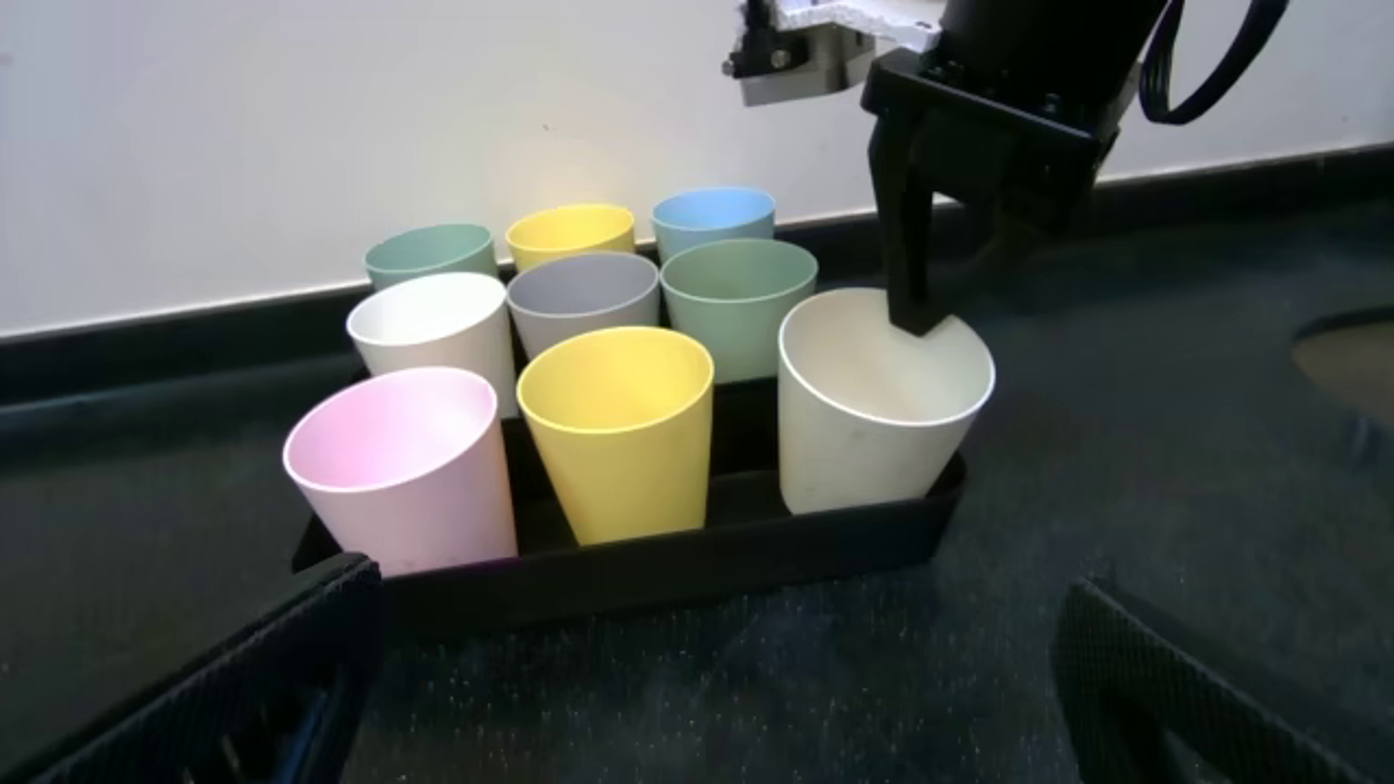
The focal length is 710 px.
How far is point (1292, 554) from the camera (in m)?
0.288
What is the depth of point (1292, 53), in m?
0.540
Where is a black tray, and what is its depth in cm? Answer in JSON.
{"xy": [763, 547], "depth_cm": 27.8}
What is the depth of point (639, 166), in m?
0.502
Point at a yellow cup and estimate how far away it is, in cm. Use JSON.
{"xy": [617, 384], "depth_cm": 30.6}
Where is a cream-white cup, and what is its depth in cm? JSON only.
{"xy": [443, 301], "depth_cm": 37.8}
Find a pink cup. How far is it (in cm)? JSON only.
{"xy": [395, 449], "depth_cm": 29.0}
